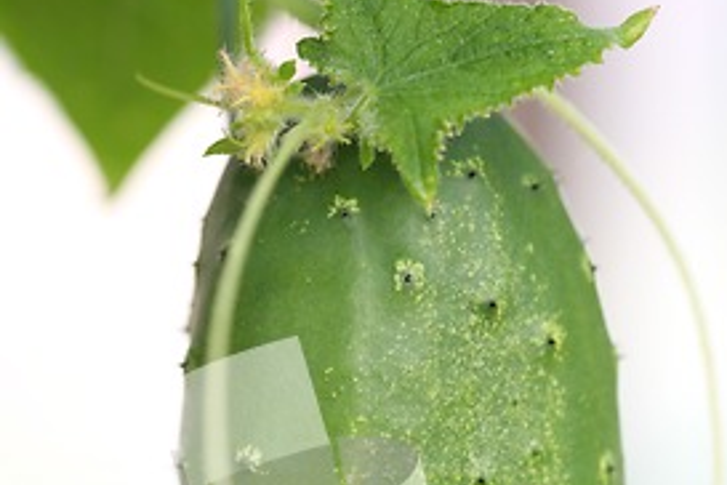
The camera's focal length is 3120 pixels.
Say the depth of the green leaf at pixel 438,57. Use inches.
13.7 in.
